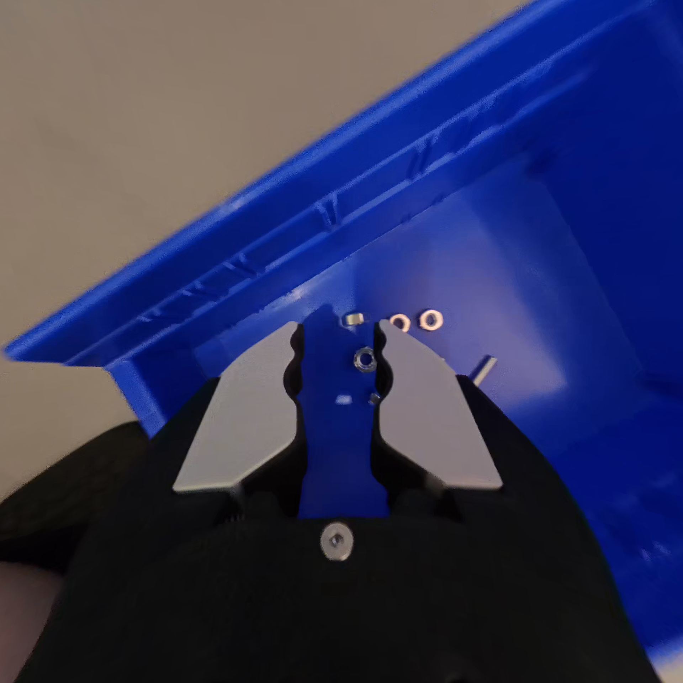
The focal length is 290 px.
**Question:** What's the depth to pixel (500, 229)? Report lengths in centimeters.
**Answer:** The depth is 18.6cm.

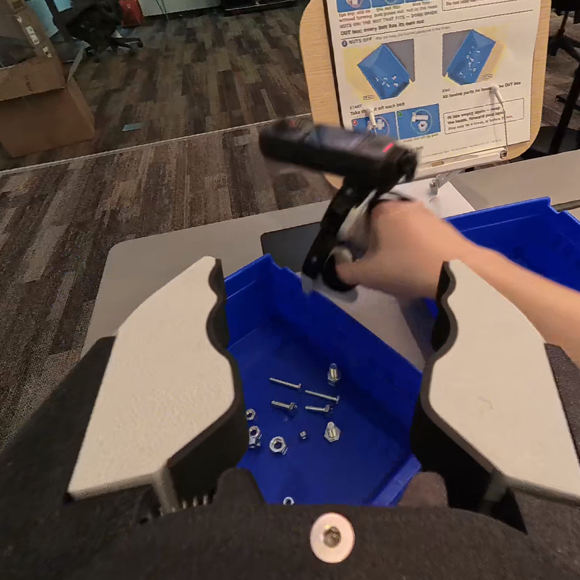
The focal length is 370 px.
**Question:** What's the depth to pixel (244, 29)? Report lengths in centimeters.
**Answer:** The depth is 498.9cm.

